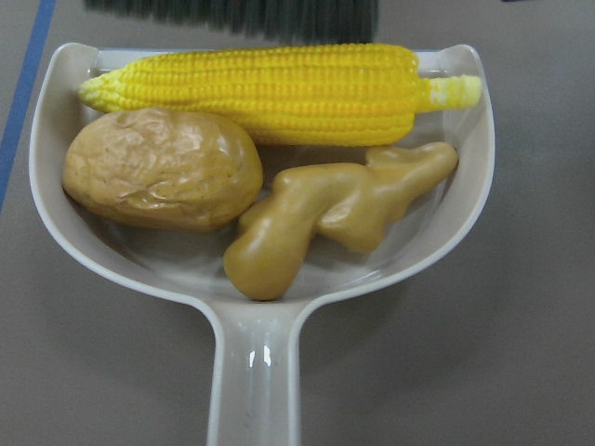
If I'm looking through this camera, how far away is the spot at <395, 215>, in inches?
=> 8.6 inches
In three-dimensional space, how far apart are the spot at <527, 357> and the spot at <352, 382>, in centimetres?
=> 9.0 centimetres
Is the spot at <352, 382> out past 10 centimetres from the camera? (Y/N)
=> Y
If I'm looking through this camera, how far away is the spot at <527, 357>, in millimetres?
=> 220 millimetres
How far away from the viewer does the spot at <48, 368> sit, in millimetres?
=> 215 millimetres
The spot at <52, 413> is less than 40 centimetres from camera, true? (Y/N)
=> Y
